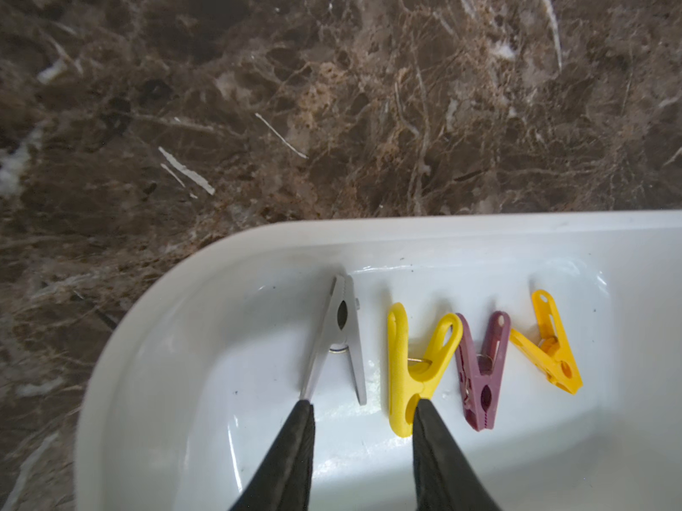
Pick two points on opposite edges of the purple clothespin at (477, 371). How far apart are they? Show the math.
Real size: about 2.1 cm
Opposite edges: (458, 371), (502, 371)
Apparent size = 502 - 458 = 44 px
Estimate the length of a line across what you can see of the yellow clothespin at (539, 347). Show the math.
Real size: about 2.6 cm
Opposite edges: (523, 353), (567, 338)
Apparent size = sqrt((567 - 523)^2 + (353 - 338)^2) = 46 px
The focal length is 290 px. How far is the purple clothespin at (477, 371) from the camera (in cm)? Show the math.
Depth = focal length * real size / apparent size = 290 * 2.1 / 44 = 13.8 cm
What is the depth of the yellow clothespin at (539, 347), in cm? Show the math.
Depth = focal length * real size / apparent size = 290 * 2.6 / 46 = 16.4 cm
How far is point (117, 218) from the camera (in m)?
0.115
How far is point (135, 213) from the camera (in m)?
0.116
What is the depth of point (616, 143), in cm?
17.6
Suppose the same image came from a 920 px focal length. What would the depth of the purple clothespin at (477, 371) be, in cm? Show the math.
Depth = focal length * real size / apparent size = 920 * 2.1 / 44 = 43.9 cm
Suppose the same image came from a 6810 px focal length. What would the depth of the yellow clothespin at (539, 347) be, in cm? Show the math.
Depth = focal length * real size / apparent size = 6810 * 2.6 / 46 = 384.9 cm
